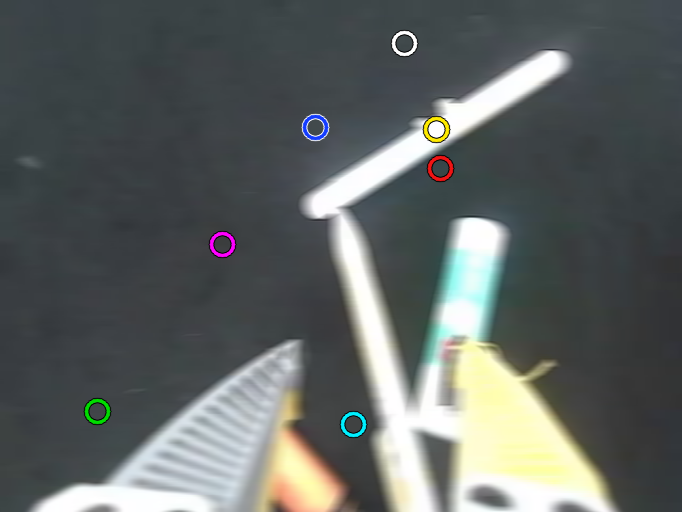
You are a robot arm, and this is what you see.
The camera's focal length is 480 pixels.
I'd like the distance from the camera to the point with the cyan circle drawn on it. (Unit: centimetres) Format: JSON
{"value_cm": 19.1}

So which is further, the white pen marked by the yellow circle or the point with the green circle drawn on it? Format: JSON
{"value": "white pen marked by the yellow circle"}

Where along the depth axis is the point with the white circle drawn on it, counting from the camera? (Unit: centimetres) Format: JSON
{"value_cm": 22.5}

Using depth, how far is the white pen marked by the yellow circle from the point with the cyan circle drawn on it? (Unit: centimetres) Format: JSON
{"value_cm": 12.9}

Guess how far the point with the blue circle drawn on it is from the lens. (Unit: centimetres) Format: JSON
{"value_cm": 21.0}

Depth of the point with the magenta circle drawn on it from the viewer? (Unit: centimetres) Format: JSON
{"value_cm": 19.4}

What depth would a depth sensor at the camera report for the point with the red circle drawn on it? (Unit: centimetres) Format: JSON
{"value_cm": 21.6}

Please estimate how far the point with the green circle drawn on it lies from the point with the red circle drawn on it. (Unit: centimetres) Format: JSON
{"value_cm": 16.8}

